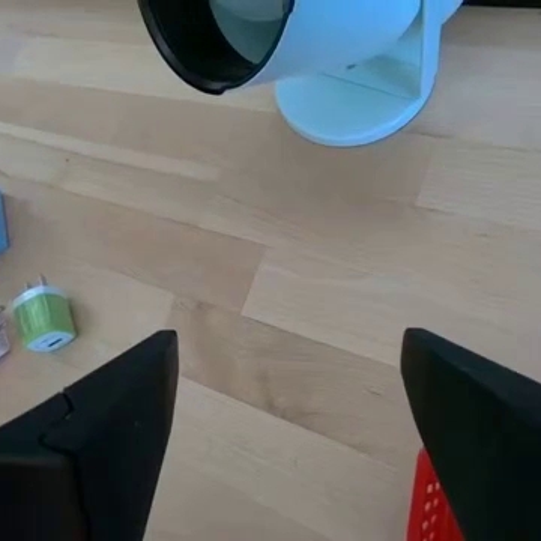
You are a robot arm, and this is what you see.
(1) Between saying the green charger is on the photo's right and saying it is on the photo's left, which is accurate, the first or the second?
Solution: the second
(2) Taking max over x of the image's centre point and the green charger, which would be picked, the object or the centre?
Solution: the centre
